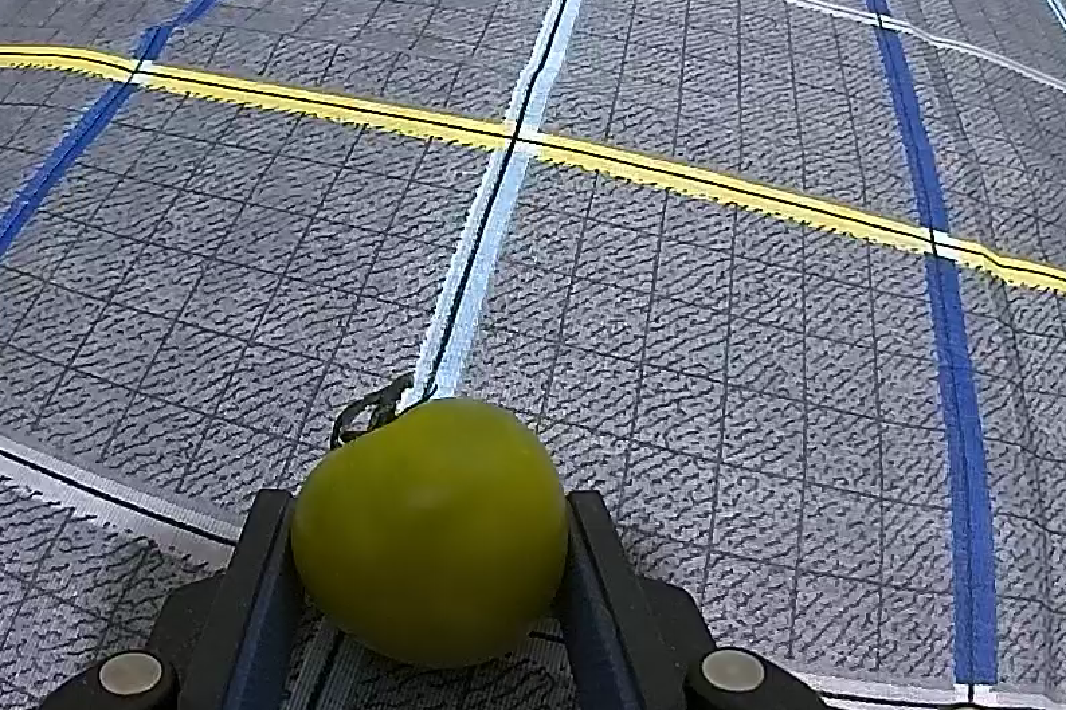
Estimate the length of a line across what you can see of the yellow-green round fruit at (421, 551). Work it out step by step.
Actual size ~ 3.6 cm
Endpoints: (376, 653), (487, 404)
Apparent size = sqrt((487 - 376)**2 + (653 - 404)**2) = 273 px
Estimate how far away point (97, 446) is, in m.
0.139
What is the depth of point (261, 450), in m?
0.139
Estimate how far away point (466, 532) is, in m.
0.098
